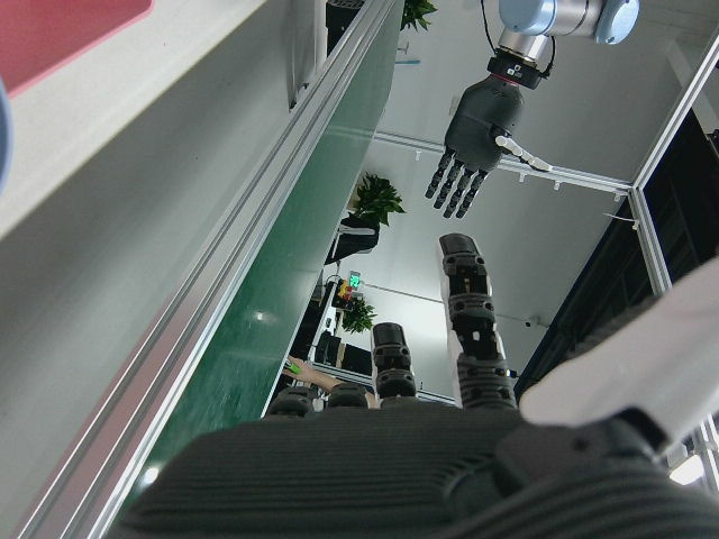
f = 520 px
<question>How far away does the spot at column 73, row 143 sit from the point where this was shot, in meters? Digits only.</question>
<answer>0.454</answer>
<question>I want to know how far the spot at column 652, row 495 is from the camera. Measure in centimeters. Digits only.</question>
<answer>6.0</answer>
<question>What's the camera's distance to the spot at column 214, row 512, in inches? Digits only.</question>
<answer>2.9</answer>
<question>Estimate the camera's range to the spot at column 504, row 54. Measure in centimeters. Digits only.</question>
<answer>73.0</answer>
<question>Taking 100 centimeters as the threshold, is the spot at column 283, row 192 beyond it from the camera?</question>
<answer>no</answer>
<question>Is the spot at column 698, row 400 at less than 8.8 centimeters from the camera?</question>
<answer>yes</answer>
